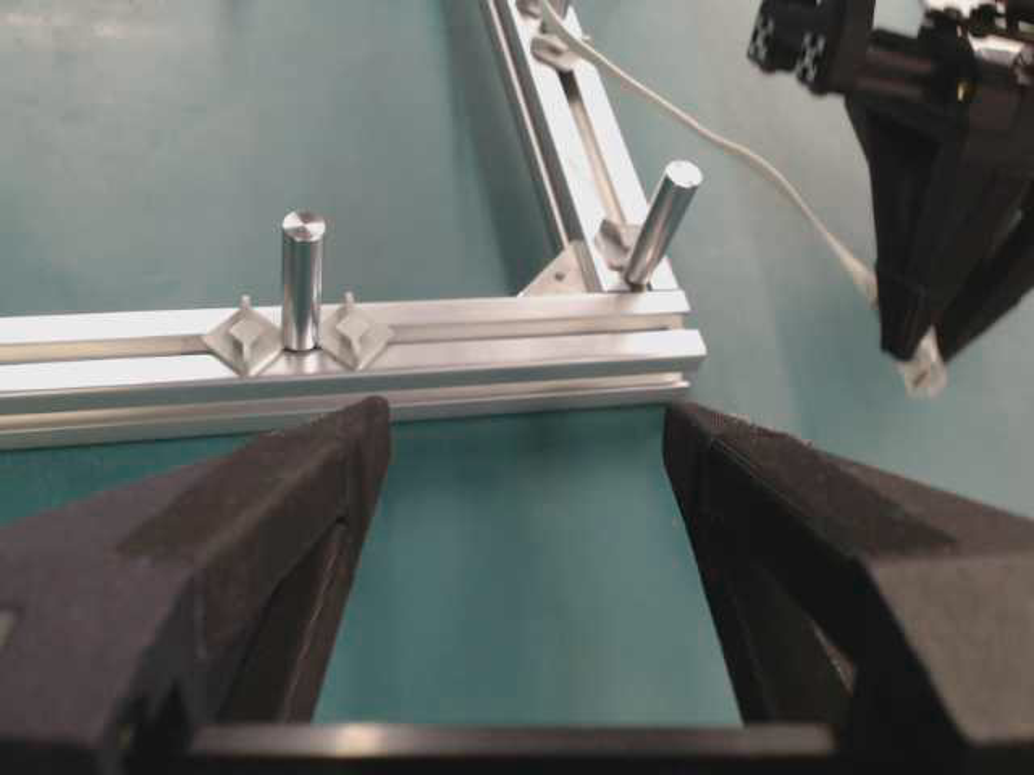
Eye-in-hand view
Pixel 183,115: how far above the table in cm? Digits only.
0.0

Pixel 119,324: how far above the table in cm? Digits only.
3.1

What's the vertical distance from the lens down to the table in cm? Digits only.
30.2

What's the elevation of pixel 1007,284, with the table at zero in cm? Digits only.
8.5

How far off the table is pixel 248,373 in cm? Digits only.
3.1

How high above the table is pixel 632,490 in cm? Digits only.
0.0

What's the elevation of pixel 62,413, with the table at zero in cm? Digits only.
1.6

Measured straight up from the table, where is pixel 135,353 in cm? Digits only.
2.6

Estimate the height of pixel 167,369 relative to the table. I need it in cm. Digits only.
2.9

